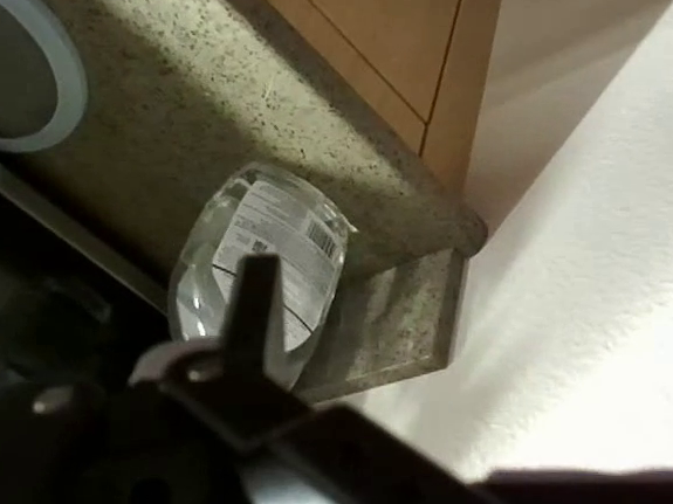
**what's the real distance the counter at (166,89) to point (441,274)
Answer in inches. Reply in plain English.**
9.9 in

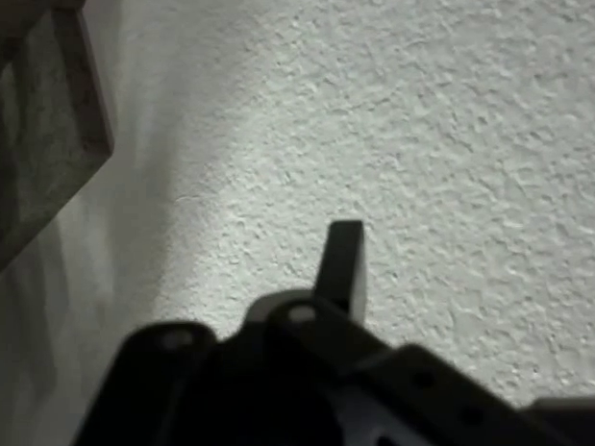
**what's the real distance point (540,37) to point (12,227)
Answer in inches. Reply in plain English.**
14.9 in

